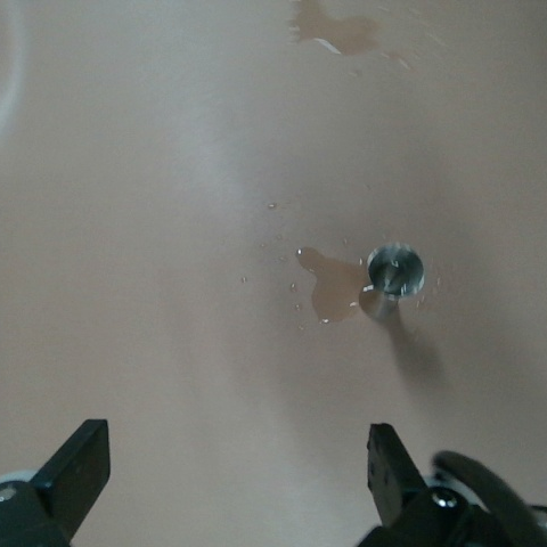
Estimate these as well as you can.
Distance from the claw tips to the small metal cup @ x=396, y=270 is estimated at 10.7 in.
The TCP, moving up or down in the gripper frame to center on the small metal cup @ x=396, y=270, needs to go 1.9 in up.
